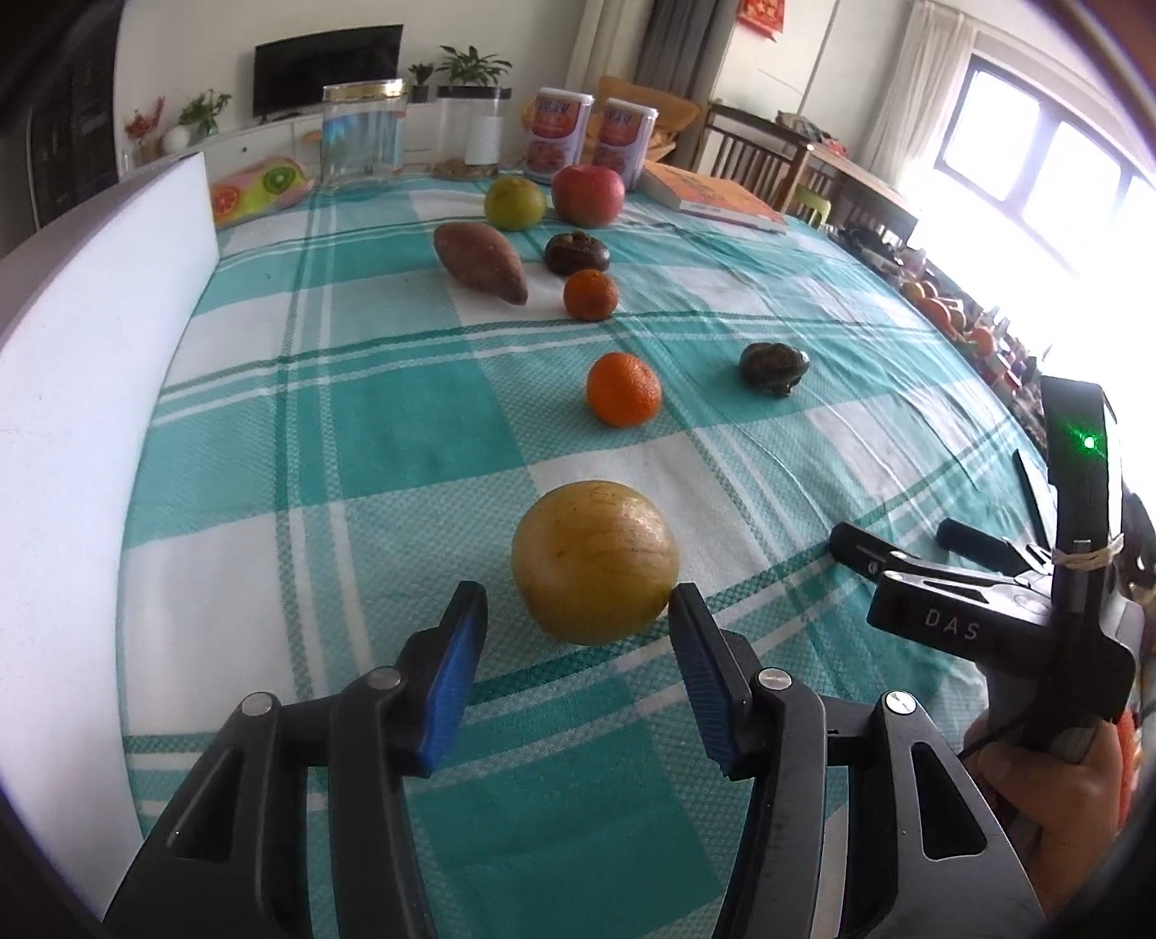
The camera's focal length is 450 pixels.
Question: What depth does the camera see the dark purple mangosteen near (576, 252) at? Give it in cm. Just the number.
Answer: 27.1

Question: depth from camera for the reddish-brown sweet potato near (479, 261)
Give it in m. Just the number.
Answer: 0.234

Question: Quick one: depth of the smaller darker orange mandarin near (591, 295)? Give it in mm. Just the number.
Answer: 239

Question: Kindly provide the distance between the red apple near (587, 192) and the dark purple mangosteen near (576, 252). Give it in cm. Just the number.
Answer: 10.7

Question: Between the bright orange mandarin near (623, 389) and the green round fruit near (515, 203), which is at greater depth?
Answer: green round fruit

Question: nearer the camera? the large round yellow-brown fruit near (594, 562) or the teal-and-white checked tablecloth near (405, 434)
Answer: large round yellow-brown fruit

